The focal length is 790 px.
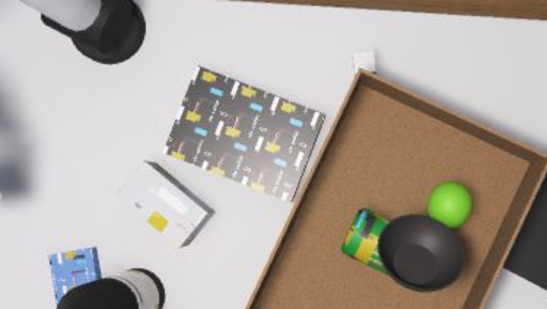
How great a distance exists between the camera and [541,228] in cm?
118.9

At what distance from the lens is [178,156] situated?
1.234 m

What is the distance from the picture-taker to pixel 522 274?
118.8 centimetres

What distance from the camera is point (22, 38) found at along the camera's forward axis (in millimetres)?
1299

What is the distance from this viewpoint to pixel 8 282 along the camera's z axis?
1.279 m

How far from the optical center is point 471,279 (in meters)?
1.204

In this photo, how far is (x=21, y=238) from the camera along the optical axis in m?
1.281

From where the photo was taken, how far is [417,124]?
4.021 feet
